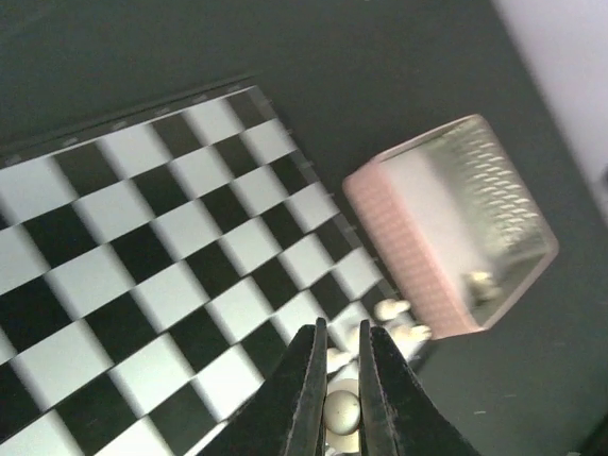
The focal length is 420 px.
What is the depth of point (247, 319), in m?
0.276
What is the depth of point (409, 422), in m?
0.053
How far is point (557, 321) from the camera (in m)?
0.477
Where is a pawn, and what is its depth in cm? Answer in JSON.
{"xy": [388, 307], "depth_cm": 33.1}
